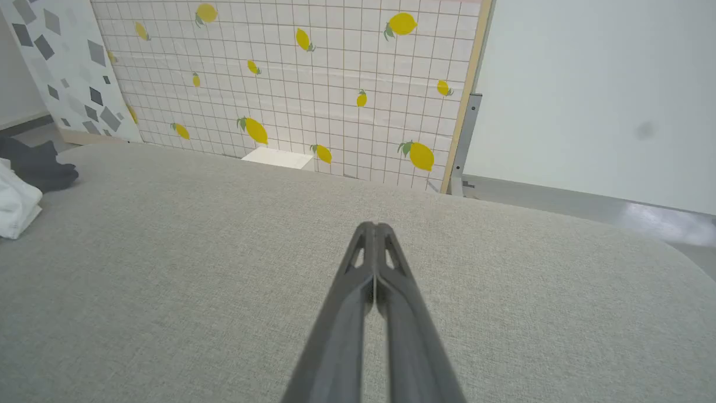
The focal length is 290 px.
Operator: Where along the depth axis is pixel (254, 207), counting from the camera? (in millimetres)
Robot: 371 mm.
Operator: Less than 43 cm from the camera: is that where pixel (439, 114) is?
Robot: No.
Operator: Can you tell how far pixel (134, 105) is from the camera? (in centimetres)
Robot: 112.8 cm.
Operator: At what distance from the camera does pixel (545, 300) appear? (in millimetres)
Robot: 266 mm.
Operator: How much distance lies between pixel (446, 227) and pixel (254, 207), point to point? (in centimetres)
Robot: 24.3 cm.
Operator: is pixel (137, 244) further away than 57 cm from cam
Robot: No.
